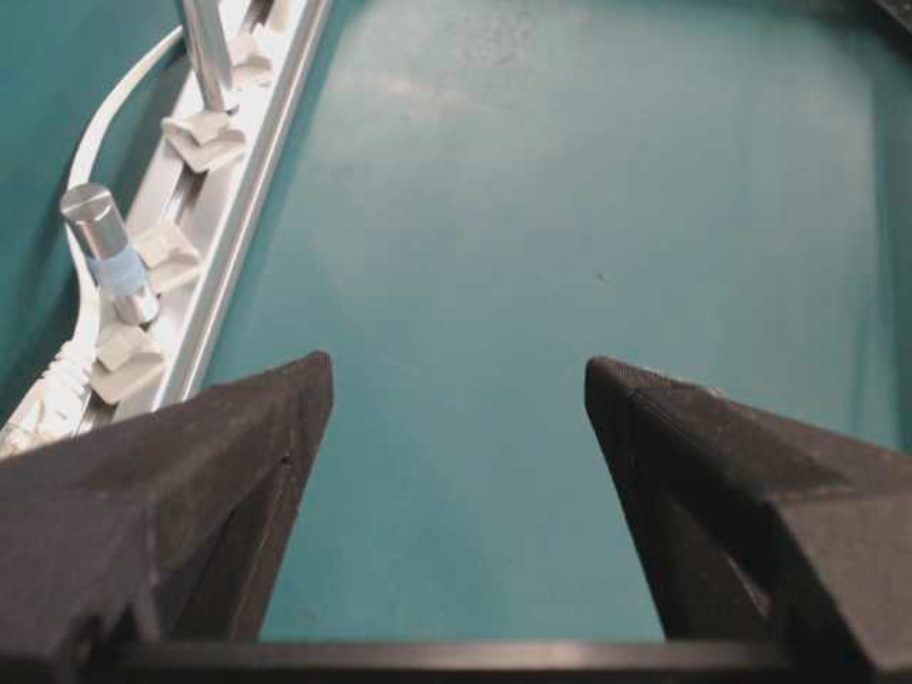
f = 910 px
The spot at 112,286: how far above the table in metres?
0.054 m
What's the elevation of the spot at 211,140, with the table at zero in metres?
0.034 m
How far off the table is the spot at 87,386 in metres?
0.034 m
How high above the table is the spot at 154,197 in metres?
0.032 m
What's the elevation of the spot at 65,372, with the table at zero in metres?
0.043 m
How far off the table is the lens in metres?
0.260 m
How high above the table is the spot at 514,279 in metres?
0.000 m
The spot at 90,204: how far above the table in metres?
0.083 m
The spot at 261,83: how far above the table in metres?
0.033 m
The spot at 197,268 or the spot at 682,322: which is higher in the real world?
the spot at 197,268
